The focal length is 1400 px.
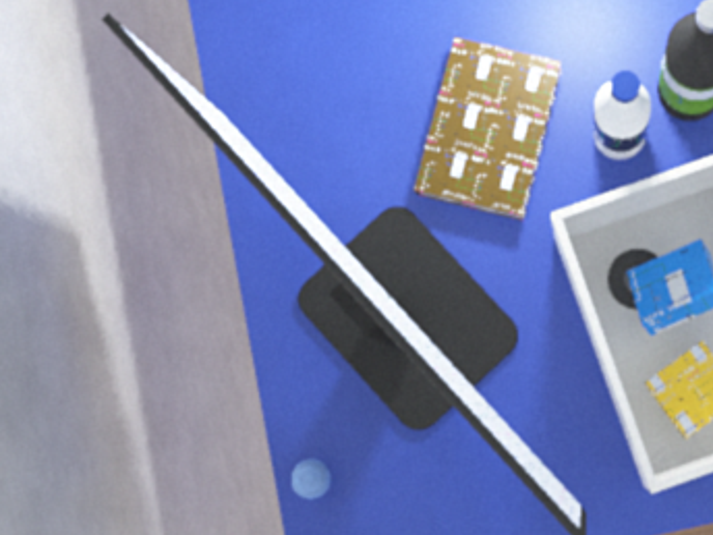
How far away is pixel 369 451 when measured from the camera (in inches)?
62.95

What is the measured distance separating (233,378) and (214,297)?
0.13m

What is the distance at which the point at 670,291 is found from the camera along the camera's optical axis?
4.886 ft

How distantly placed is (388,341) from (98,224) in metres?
0.49

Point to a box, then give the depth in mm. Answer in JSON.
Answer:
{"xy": [693, 388], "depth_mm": 1517}

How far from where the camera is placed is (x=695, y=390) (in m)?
1.52

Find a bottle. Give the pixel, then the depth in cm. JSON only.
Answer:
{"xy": [697, 61], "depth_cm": 137.6}

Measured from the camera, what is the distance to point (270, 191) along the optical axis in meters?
1.16

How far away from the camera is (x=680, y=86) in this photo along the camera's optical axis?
1.45m

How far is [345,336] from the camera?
1609 mm

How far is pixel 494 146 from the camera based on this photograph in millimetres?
1582

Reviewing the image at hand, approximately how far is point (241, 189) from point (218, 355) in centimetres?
61.0

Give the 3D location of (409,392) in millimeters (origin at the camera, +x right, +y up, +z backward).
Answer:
(60, -141, -1589)

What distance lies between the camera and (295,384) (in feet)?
5.32

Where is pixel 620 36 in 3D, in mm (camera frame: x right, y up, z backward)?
(308, 270, -1608)
